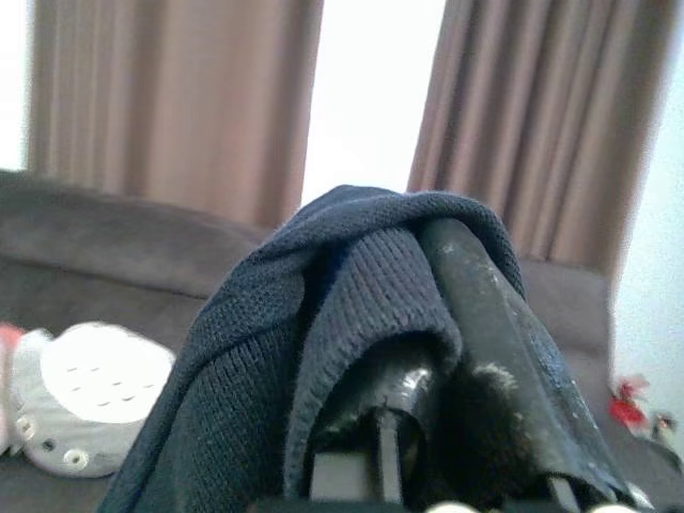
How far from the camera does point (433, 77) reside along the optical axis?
3.795ft

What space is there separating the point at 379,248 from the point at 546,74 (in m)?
1.258

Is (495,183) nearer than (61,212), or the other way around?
(61,212)

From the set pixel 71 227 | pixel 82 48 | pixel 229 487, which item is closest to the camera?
pixel 229 487

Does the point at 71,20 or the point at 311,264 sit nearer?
the point at 311,264

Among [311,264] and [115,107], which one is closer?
[311,264]

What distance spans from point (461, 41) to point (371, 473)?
1.253 m

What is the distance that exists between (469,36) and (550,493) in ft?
4.131

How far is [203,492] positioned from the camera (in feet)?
0.223

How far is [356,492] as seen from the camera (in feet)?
0.194

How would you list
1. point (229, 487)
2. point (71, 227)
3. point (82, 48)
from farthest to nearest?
1. point (82, 48)
2. point (71, 227)
3. point (229, 487)

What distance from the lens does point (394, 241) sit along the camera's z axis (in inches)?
2.79

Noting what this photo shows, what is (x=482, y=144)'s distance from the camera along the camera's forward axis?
46.74 inches

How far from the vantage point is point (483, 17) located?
1.100 meters

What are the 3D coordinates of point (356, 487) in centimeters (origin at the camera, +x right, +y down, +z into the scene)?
(0.2, 3.3, 6.1)

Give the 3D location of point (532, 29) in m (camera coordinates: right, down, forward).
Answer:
(0.480, -0.559, 1.097)

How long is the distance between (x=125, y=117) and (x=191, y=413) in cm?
133.4

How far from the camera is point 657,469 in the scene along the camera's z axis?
2.723 feet

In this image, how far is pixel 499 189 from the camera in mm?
1178

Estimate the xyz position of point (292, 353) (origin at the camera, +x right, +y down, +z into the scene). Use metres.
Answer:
(-0.008, 0.017, 0.072)

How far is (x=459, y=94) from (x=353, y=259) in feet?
3.968

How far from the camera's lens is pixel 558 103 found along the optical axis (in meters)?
1.134

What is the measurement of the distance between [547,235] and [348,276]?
1278 mm
